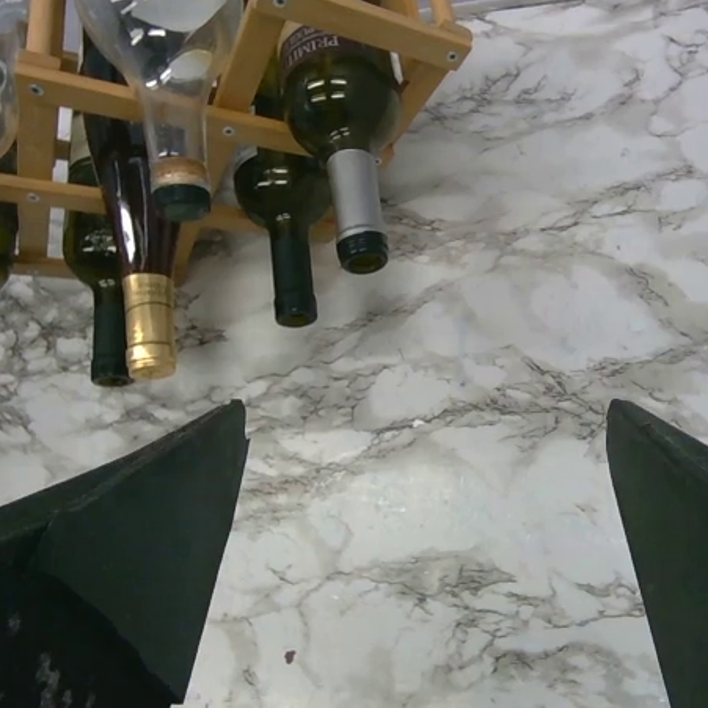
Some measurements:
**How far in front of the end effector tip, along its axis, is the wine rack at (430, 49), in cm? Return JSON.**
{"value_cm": 27.8}

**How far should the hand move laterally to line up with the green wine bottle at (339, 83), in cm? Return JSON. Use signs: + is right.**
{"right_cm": -5.5}

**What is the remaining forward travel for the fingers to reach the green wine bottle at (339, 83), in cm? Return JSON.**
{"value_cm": 26.1}

